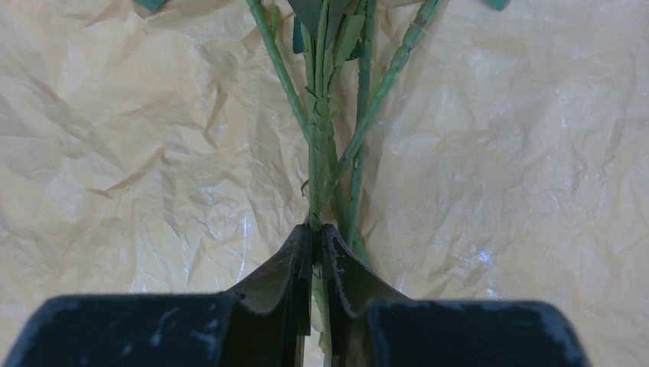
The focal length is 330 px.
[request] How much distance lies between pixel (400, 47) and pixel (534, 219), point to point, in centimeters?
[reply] 9.3 centimeters
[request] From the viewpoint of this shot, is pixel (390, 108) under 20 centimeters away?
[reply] yes
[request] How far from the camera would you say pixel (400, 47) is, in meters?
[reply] 0.136 meters
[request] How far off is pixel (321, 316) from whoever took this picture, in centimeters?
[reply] 16.6 centimeters
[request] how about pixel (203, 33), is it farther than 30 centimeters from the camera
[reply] no
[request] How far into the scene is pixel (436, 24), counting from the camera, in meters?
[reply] 0.129 meters
